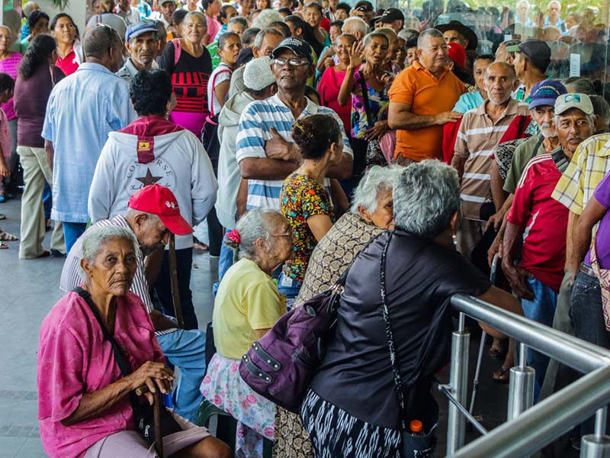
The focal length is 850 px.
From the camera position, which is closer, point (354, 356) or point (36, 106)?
point (354, 356)

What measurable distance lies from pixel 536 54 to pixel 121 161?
2861 mm

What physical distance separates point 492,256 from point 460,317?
2.33 m

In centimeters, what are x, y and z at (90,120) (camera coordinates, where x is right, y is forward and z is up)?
(-149, 593, 75)

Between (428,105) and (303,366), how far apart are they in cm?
355

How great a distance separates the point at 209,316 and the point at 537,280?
2583mm

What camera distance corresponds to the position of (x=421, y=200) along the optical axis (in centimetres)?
274

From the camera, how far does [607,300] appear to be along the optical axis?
3.66 m

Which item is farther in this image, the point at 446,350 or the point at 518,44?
the point at 518,44

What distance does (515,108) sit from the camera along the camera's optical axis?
5.51 m

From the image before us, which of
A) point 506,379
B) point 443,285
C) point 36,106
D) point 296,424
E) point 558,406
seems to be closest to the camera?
point 558,406

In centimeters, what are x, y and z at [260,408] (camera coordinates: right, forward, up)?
(-19, 364, -77)

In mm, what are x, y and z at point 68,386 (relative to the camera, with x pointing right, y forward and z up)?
(-860, 3101, -572)

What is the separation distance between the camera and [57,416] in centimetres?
309

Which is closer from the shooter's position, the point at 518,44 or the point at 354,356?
the point at 354,356

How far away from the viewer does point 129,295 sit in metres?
3.55

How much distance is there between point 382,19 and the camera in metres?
9.36

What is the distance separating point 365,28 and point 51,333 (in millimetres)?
5574

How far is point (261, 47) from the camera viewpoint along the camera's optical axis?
21.6ft

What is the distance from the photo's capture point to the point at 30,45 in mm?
8036

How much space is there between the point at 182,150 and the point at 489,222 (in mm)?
1932

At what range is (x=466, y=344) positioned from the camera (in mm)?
2610

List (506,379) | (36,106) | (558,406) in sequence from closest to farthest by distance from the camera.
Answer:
(558,406), (506,379), (36,106)
